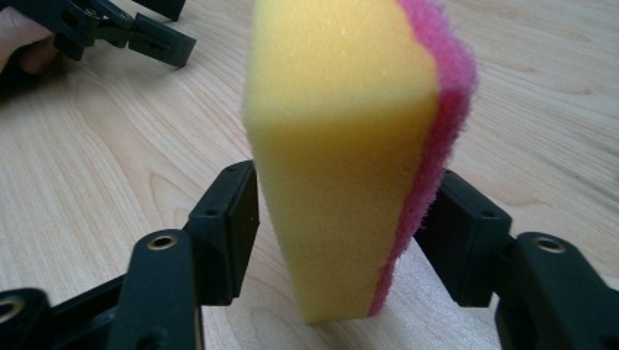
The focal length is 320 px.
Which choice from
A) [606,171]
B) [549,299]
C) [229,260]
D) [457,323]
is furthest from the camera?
[606,171]

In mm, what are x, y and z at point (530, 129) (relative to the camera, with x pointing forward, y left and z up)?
(176, -124, 26)

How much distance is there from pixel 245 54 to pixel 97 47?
5.34 inches

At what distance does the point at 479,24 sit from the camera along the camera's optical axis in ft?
0.803

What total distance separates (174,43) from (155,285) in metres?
0.209

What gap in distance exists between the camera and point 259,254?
14.2cm

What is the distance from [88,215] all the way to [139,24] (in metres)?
0.126

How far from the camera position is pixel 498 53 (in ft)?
0.723

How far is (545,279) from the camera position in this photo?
58mm

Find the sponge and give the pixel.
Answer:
(351, 146)

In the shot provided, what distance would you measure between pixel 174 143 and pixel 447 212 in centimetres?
16.1

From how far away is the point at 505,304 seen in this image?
0.232 feet

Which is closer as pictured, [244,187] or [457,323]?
[244,187]

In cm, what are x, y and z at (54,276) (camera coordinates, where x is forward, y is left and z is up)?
(14.4, 11.7, -4.7)

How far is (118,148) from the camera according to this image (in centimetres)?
19.2

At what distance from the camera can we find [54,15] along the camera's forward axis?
0.601ft

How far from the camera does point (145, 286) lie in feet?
0.183
